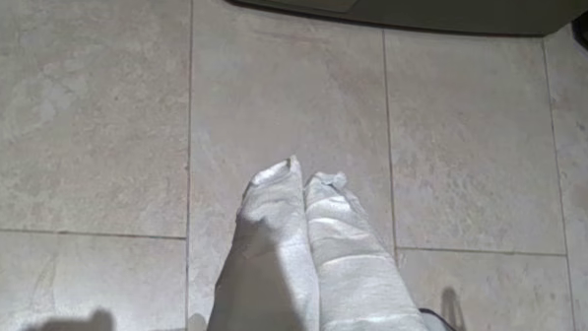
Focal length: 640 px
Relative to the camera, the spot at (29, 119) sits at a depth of 91 cm.
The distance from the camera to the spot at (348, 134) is 109 cm.
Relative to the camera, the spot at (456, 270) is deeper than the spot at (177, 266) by 16 cm.
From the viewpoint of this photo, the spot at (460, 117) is 118 cm away.
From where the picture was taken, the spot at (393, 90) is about 115 cm away.
